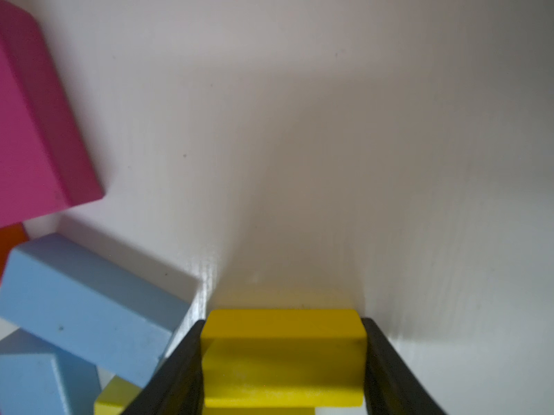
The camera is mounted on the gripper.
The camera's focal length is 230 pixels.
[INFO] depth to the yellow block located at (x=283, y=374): 8.3 centimetres.
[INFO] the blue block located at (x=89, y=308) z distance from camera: 8.6 centimetres.
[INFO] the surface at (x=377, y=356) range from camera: 7.9 centimetres.
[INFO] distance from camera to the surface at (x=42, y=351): 9.0 centimetres.
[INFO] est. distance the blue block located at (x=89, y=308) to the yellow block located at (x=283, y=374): 7.4 centimetres.
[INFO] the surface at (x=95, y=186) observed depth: 8.4 centimetres.
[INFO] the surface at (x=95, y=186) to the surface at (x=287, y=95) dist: 7.5 centimetres.
